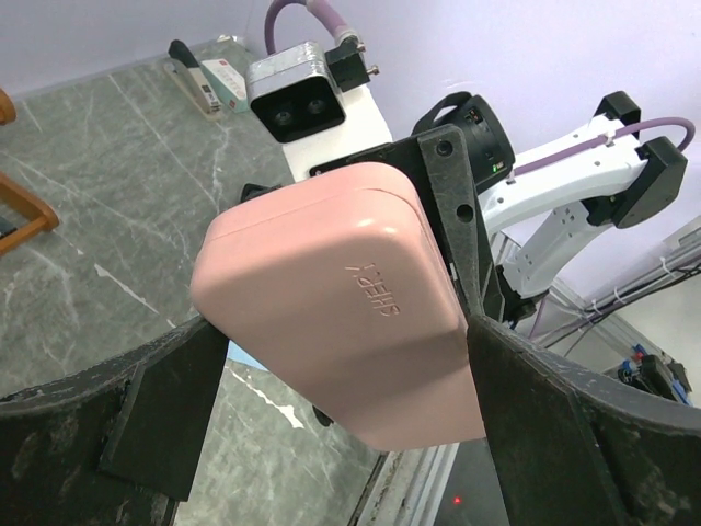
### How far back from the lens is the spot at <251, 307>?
Maybe 12.2 centimeters.

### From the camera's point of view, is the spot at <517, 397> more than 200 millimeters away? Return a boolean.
False

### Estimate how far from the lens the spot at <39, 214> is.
About 50.2 centimeters from the camera.

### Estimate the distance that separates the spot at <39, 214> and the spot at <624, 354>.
I get 116.6 centimeters.

